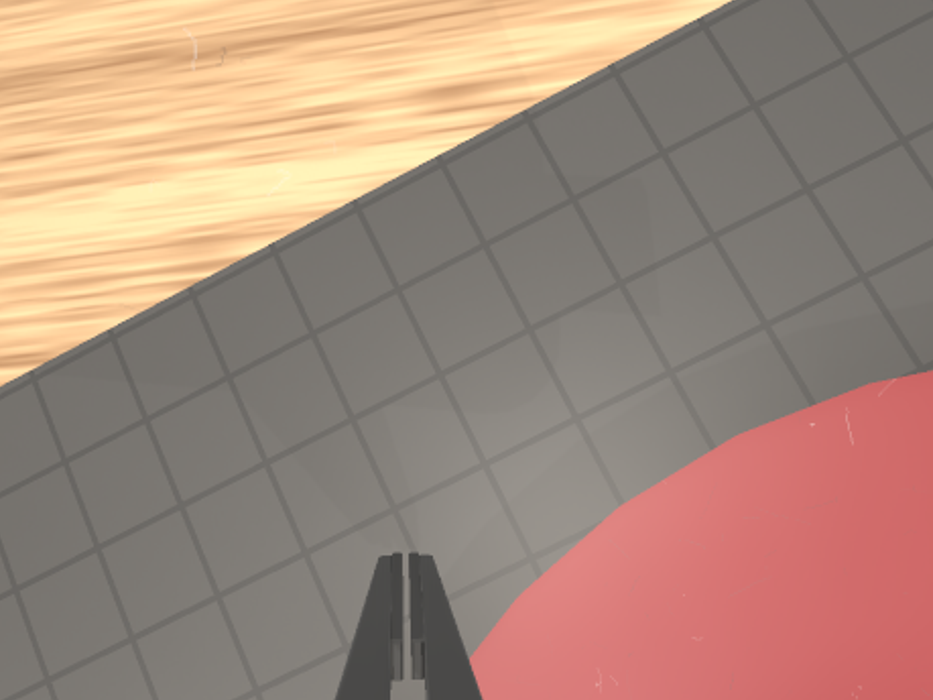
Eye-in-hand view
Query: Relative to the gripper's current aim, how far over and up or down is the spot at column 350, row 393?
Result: left 1.0 cm, up 2.7 cm
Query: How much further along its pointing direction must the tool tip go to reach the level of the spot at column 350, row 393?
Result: 2.0 cm
